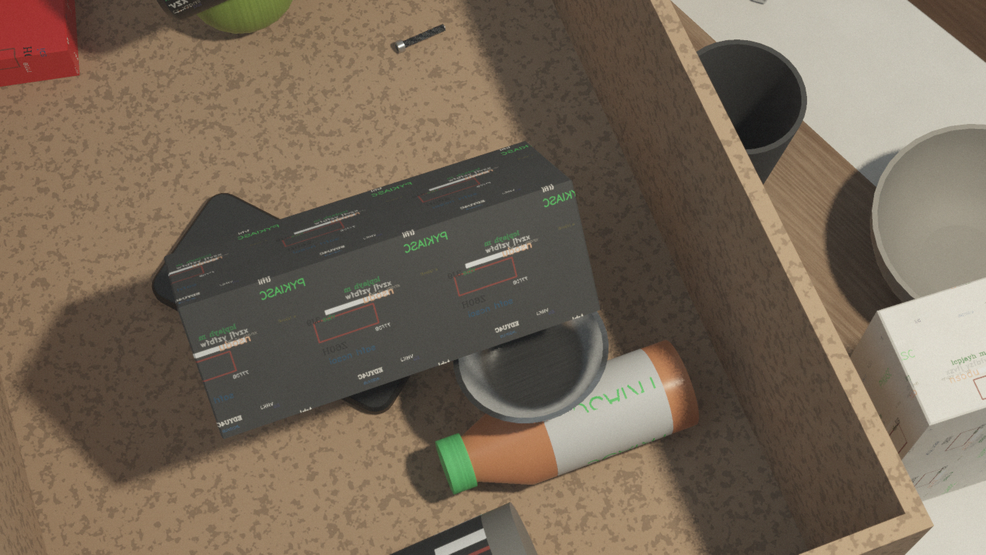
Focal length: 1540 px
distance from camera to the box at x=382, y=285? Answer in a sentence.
It's 73.2 centimetres away.

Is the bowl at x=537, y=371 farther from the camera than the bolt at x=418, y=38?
Nope.

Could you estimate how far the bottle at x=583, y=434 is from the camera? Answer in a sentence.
I'd say 80.3 centimetres.

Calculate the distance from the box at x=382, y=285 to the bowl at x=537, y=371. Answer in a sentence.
That's roughly 12.0 centimetres.

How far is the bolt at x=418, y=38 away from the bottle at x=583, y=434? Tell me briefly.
approx 28.6 centimetres

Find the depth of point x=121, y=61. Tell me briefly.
94.9 centimetres or so.

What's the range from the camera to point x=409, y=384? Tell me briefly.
About 86.2 centimetres from the camera.

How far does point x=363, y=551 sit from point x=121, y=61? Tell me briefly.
Around 34.6 centimetres.

